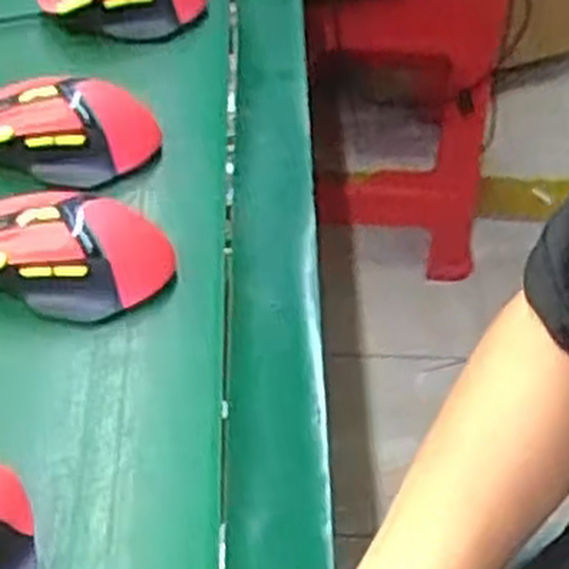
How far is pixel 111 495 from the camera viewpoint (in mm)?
463

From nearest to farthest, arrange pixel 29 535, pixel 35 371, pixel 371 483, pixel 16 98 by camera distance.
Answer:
pixel 29 535, pixel 35 371, pixel 16 98, pixel 371 483

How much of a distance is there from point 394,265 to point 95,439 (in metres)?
1.03

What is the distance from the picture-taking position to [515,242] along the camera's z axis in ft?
5.33

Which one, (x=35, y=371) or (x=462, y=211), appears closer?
(x=35, y=371)

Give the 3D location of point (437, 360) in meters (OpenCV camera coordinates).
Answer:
(0.230, 0.115, 1.474)

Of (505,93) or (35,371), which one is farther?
(505,93)

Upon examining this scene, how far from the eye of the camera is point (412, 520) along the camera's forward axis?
40.4cm

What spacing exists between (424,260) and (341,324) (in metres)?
0.20

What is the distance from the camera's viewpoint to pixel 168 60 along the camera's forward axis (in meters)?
0.69

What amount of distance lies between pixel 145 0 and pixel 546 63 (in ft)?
4.27

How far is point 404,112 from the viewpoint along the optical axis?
1.60 metres

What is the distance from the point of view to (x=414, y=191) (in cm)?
145.9

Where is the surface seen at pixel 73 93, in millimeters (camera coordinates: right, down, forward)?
(-125, -113, 576)

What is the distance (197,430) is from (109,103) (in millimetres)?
219

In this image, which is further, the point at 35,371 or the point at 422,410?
the point at 422,410

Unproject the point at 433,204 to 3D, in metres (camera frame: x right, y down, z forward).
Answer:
(0.224, -0.120, 1.486)

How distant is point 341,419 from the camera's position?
1.31 meters

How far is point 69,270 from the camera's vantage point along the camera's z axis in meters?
0.51

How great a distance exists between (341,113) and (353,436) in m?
0.51

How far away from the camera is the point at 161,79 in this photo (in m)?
0.68

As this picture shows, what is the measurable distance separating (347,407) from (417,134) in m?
0.57

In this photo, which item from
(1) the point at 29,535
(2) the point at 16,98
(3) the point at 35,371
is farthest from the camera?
(2) the point at 16,98
